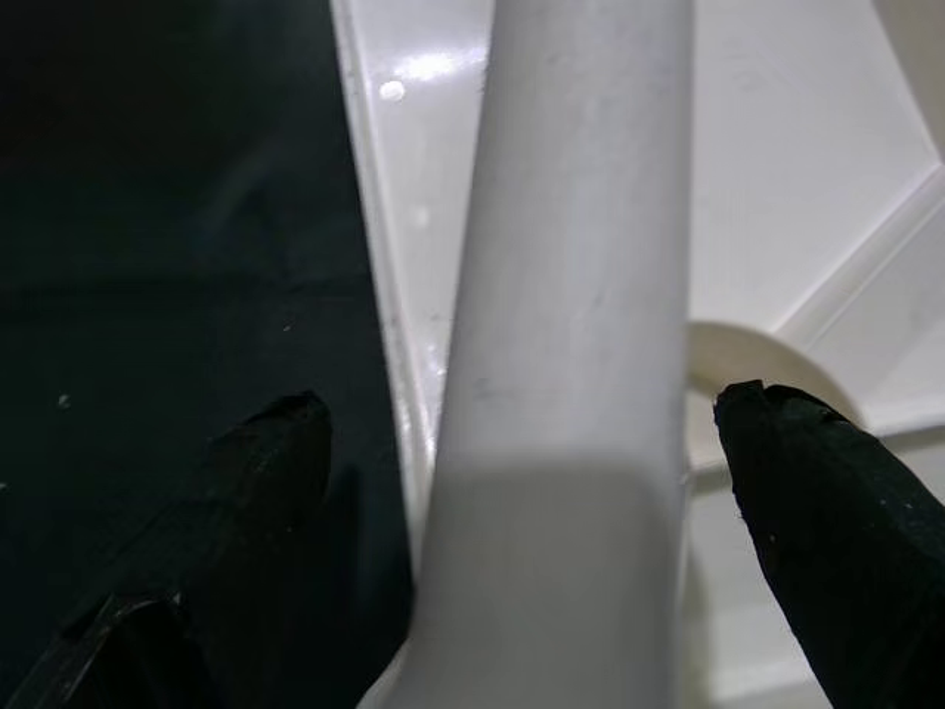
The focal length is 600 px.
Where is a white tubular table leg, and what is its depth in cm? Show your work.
Position in the image: (570, 294)
Edge pixels: (450, 349), (685, 362)
Size in pixels = sqrt((685 - 450)^2 + (362 - 349)^2) = 235 px
Real size ≈ 4.2 cm
Depth = focal length * real size / size in pixels = 600 * 4.2 / 235 = 10.7 cm
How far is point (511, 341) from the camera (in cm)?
9.9
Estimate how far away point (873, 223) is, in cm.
20.8
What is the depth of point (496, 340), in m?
0.100
